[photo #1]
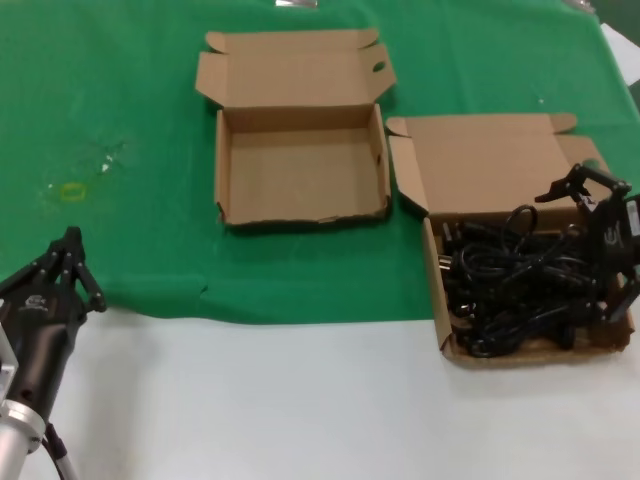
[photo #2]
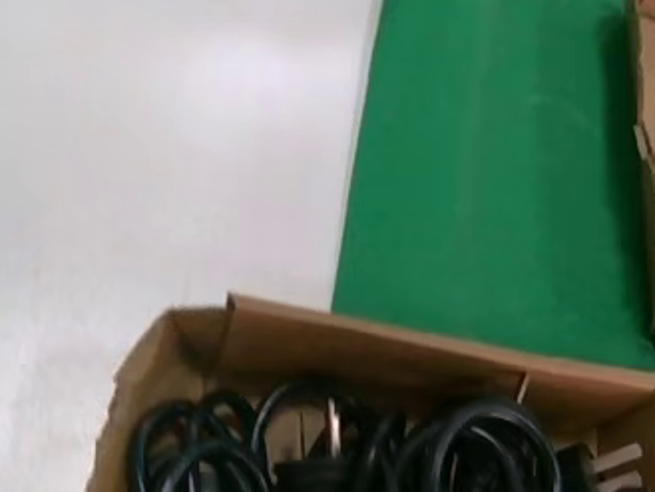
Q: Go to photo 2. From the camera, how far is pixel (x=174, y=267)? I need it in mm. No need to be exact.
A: About 345 mm.
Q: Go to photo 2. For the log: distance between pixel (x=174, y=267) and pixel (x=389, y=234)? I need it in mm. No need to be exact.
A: About 100 mm.
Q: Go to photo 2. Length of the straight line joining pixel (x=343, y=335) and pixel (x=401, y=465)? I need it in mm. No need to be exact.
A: About 53 mm.
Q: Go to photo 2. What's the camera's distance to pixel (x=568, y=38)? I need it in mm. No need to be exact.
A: About 474 mm.
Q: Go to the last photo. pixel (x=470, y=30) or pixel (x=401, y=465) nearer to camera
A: Pixel (x=401, y=465).
